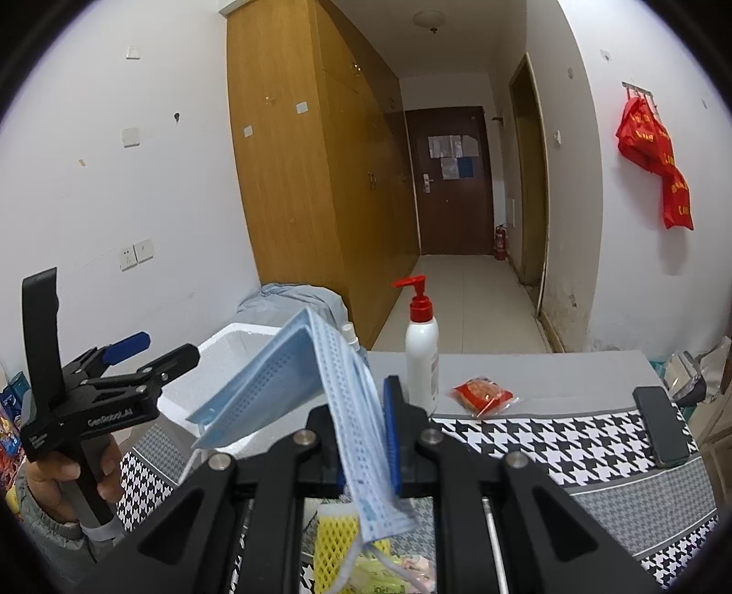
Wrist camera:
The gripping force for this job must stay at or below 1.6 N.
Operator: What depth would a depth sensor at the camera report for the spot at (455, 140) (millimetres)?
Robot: 2970 mm
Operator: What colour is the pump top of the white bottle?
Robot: Red
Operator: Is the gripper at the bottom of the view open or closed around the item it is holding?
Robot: Closed on it
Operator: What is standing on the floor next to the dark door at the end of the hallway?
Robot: A red fire extinguisher is standing next to the door.
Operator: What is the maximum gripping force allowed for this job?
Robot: 1.6 N
